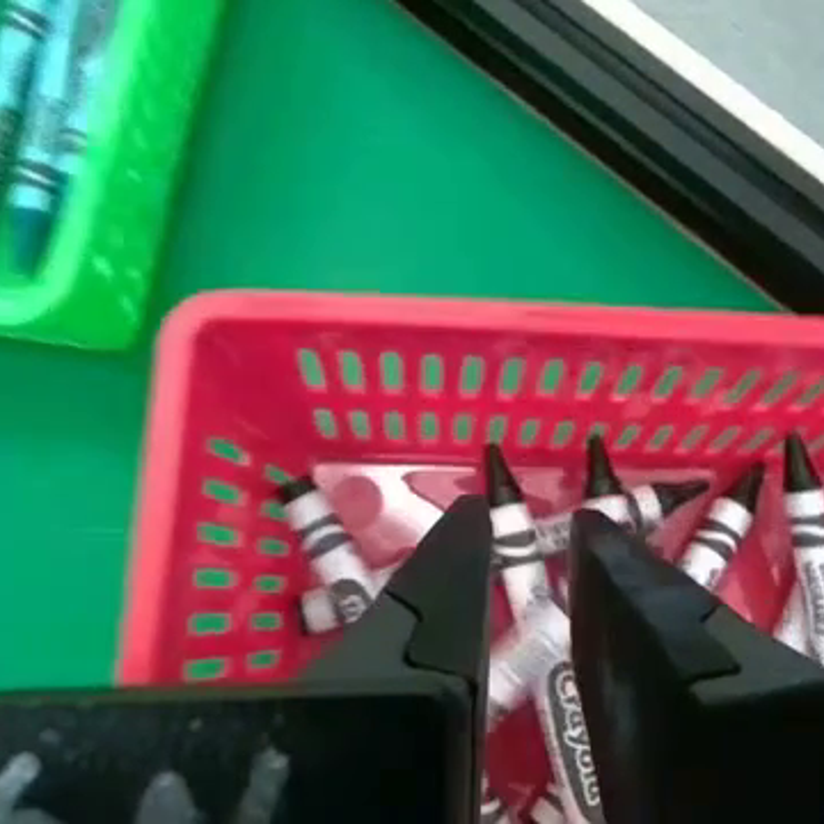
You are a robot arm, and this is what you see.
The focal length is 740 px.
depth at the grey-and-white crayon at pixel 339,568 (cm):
14.6
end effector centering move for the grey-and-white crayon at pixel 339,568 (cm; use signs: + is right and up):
-3.3, -2.4
